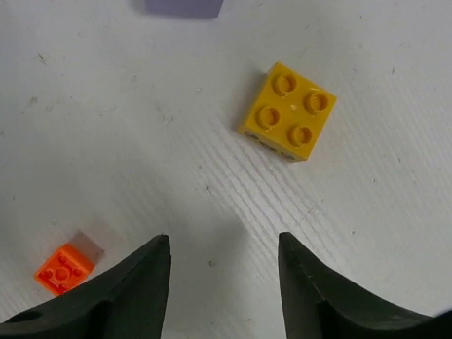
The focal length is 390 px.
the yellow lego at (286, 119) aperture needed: 31 millimetres
